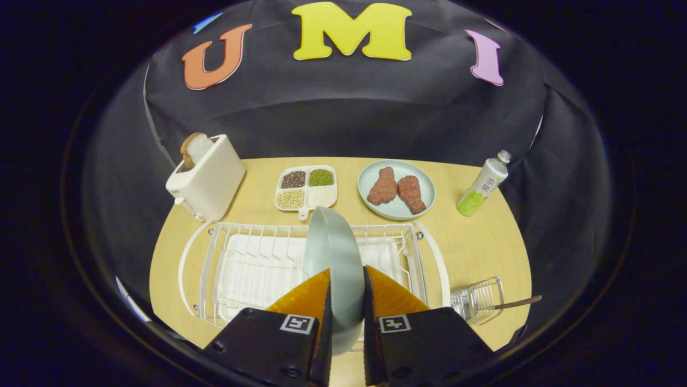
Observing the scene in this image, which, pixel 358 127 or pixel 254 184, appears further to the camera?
pixel 358 127

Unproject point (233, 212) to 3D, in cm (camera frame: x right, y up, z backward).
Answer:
(-31.2, -5.9, -43.2)

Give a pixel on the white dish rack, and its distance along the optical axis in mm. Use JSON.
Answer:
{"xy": [251, 266], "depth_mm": 314}

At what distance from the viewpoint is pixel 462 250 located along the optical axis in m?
0.340

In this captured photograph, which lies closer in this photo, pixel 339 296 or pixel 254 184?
pixel 339 296

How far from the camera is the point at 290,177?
0.515 m

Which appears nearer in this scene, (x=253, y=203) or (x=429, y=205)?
(x=429, y=205)

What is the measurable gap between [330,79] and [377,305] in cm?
60.8

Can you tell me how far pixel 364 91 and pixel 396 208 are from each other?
1.405 feet

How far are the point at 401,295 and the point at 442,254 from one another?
12.83 inches

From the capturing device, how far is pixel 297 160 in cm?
58.9

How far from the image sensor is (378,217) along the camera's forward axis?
42.0 cm

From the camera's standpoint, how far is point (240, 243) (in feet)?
1.147

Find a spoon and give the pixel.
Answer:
(517,303)

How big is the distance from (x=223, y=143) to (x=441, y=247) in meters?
0.644

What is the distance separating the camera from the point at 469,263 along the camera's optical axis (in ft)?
1.027

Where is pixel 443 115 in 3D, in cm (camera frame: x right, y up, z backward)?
(36.2, 33.3, -51.4)

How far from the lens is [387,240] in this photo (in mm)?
363

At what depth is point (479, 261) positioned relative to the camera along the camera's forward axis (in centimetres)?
31.3
